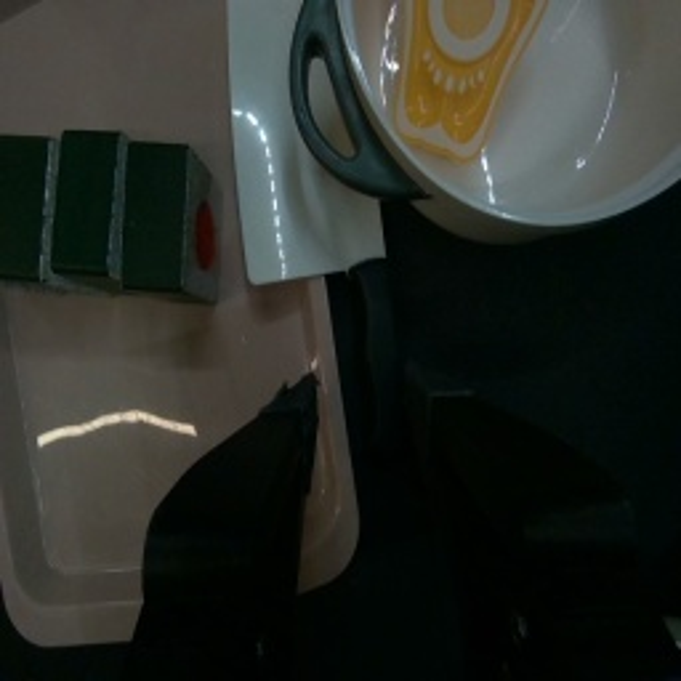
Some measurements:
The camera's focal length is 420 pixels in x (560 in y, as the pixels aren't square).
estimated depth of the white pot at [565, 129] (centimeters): 15
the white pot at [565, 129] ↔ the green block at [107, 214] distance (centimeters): 16
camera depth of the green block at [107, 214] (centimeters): 14
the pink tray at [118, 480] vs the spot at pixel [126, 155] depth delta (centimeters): 4
